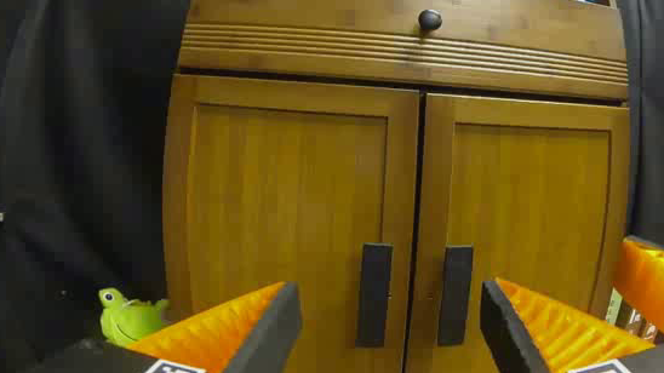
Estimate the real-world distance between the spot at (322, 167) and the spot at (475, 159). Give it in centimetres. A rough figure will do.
approximately 17 centimetres

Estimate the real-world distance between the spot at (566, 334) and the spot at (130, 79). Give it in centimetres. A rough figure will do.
approximately 93 centimetres

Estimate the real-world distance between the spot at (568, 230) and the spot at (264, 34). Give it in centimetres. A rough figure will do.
approximately 45 centimetres

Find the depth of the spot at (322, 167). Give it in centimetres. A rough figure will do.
approximately 42 centimetres

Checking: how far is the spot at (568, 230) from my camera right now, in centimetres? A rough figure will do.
approximately 42 centimetres

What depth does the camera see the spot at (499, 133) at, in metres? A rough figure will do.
approximately 0.40 metres

